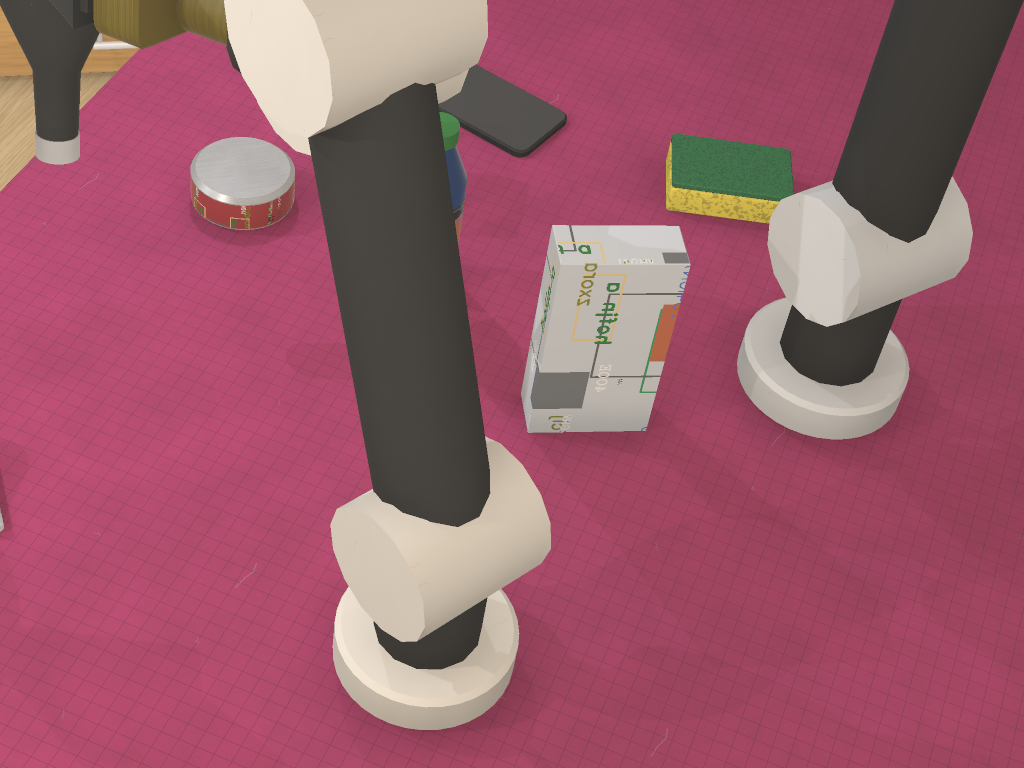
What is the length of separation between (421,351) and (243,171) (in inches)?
20.16

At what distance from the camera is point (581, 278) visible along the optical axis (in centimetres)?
118.9

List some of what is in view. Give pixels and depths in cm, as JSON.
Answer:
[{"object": "box", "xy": [603, 327], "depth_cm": 122.7}, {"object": "sponge", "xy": [726, 178], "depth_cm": 148.7}]

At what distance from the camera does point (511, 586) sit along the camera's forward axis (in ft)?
3.947

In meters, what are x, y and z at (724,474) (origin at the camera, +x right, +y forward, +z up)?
(0.159, 1.299, -0.068)

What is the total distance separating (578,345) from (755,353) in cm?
17.5

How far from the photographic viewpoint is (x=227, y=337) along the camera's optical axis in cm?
133.2

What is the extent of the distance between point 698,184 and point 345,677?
0.575 m

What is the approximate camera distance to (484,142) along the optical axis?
1.532 metres

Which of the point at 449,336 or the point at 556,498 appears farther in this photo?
the point at 556,498

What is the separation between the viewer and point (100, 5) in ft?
3.450

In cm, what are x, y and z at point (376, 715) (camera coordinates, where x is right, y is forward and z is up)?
(-8.7, 111.2, -21.3)

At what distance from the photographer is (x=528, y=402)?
129.8 cm

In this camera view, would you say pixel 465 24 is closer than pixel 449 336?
Yes

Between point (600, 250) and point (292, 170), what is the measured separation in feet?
1.137

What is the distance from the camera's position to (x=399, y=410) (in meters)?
0.975

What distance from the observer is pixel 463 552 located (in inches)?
40.10
